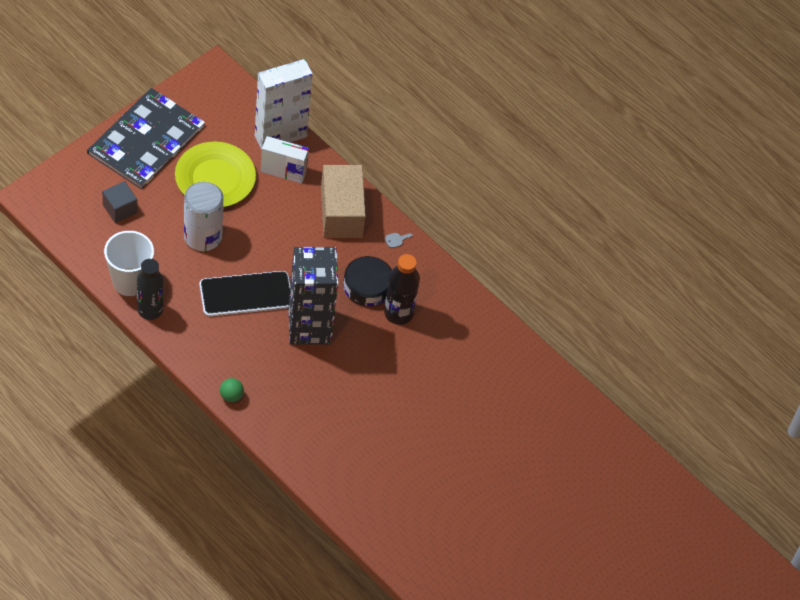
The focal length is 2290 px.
The distance from the can at (203,216) to the box at (343,201) is 25 centimeters.
The estimated depth of the cup at (127,259) from the camera is 388 centimeters.
In this image, the depth of the plate at (217,170) is roughly 403 centimeters.
The box at (343,201) is at a depth of 394 centimeters.
Measured from the camera, the farther of pixel (559,106) and pixel (159,308) is pixel (559,106).
The estimated distance from the cup at (127,259) to the plate at (217,170) is 26 centimeters.
